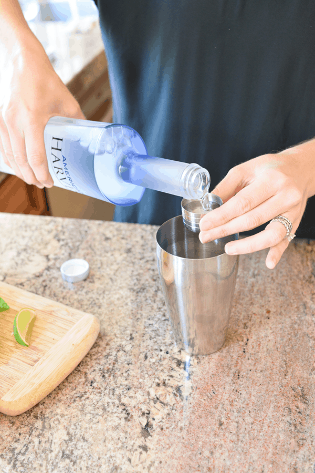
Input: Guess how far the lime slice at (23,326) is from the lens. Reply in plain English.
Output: From where the picture was taken, the lime slice at (23,326) is about 64.0 centimetres away.
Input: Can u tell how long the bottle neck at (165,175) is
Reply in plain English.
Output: Along its longest axis, the bottle neck at (165,175) measures 8.8 centimetres.
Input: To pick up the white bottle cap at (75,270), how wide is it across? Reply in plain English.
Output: Width-wise, the white bottle cap at (75,270) comes in at 3.5 centimetres.
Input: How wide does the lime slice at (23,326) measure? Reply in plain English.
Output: Side to side, the width of the lime slice at (23,326) is about 2.1 centimetres.
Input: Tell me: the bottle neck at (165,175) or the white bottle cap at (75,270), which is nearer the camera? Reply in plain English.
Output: Depth-wise, of the bottle neck at (165,175) and the white bottle cap at (75,270), the nearer is the bottle neck.
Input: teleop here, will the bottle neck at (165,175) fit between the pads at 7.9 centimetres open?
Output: Yes
